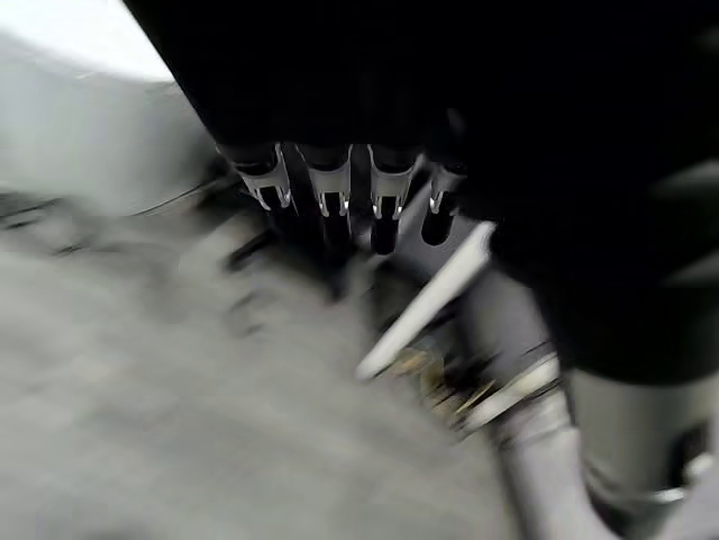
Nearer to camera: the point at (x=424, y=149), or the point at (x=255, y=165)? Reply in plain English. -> The point at (x=424, y=149), I think.
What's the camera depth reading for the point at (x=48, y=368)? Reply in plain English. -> That's 21.5in.
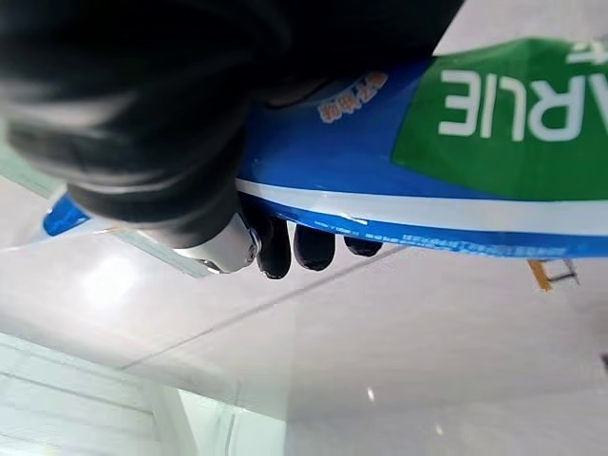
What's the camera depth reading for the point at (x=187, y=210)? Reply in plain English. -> That's 2.8in.
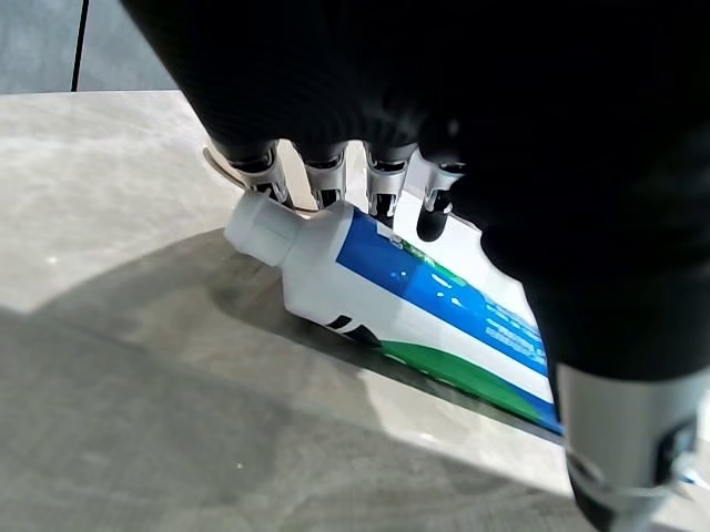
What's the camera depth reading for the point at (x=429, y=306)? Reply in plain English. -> That's 5.8in.
